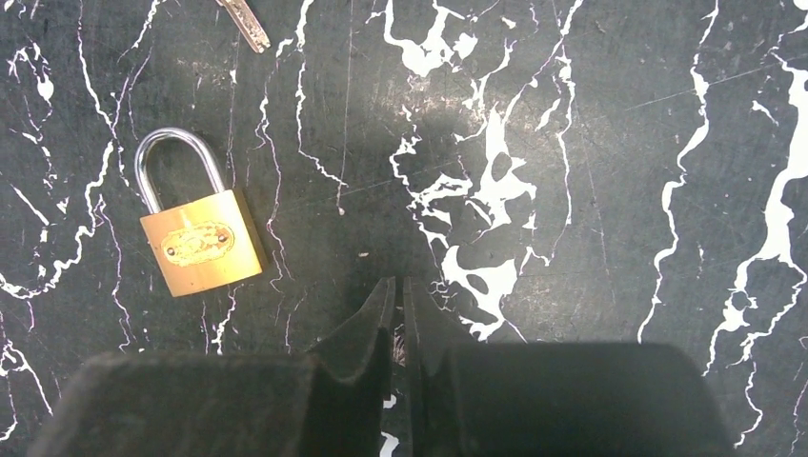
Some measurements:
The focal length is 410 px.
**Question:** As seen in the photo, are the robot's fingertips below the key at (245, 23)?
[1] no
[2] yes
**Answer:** 2

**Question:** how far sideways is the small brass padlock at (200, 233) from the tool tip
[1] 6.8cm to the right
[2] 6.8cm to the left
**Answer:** 2

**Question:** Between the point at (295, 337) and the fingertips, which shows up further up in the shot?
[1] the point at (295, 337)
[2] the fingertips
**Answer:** 2

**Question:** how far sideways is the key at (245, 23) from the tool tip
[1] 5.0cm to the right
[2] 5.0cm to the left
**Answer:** 2

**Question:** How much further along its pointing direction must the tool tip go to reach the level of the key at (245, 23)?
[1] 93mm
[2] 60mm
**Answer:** 2

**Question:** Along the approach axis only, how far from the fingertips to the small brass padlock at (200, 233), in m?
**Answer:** 0.010m

